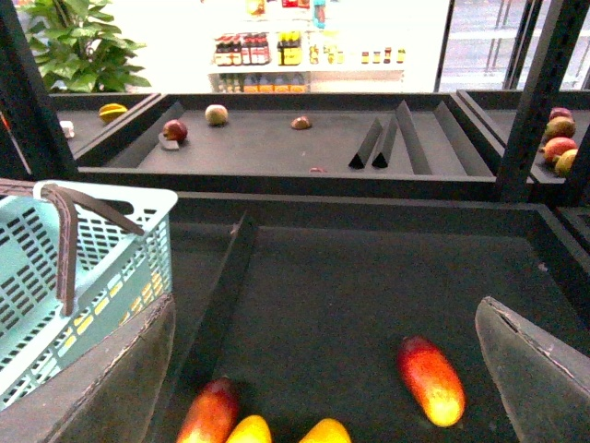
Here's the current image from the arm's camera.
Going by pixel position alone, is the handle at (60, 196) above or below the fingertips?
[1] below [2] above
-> 2
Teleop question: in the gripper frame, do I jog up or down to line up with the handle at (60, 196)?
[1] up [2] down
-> 2
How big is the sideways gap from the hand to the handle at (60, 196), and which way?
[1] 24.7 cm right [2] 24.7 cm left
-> 2
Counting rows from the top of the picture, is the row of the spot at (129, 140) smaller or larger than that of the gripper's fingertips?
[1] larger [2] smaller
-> 2
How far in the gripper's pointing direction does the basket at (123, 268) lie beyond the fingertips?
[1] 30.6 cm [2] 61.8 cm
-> 1
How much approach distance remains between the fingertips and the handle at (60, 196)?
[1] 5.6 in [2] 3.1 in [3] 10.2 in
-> 3
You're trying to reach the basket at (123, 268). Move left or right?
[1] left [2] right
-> 1
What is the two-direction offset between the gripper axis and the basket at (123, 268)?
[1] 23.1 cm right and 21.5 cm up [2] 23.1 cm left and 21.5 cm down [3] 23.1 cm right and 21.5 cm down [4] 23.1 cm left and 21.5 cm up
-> 2
